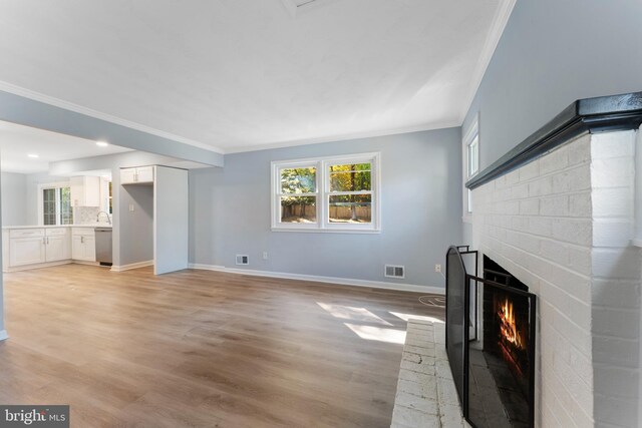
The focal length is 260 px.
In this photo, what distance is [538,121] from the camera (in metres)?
1.21

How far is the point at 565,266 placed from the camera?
836mm

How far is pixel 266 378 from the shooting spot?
189cm

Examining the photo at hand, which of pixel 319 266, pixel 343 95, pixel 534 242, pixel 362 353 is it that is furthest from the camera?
pixel 319 266

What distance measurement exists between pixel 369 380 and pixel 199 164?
16.4ft

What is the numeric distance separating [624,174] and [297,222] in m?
4.27

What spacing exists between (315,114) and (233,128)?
4.56 feet

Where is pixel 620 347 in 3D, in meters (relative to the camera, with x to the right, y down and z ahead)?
(0.79, 0.35, 0.68)

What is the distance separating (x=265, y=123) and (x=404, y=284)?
10.4ft

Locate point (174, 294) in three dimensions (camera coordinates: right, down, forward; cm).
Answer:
(-218, 119, 385)

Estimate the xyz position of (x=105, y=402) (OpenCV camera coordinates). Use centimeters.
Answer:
(-138, 121, 166)

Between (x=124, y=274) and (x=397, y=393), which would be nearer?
(x=397, y=393)

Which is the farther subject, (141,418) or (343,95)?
(343,95)

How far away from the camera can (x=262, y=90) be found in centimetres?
273

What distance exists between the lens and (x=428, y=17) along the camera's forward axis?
5.56 ft

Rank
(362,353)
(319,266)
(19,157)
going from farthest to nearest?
(19,157) > (319,266) > (362,353)

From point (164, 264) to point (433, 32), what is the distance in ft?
18.3

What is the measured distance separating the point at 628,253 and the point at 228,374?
2.25 metres

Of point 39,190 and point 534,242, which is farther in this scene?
point 39,190

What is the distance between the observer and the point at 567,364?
82 centimetres

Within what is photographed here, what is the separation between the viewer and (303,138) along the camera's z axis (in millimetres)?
4469

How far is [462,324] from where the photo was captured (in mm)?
1443

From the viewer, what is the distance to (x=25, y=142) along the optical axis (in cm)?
461
